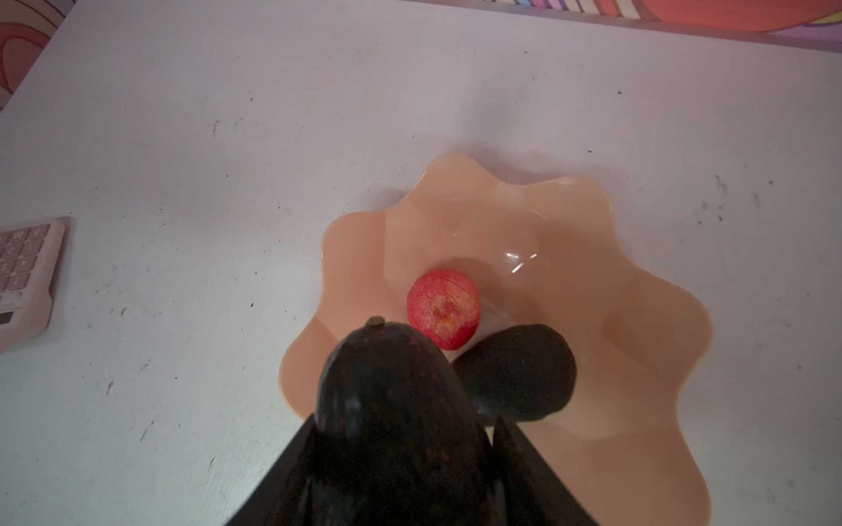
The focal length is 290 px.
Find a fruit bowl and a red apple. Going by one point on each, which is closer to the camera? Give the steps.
Fruit bowl: pixel (530, 238), depth ≈ 22.7 cm
Red apple: pixel (442, 300), depth ≈ 20.3 cm
Compare the depths: 20.3 < 22.7
Answer: red apple
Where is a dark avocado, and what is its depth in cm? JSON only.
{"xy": [515, 371], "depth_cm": 17.9}
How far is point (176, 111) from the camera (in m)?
0.343
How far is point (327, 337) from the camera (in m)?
0.214
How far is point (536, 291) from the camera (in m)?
0.233
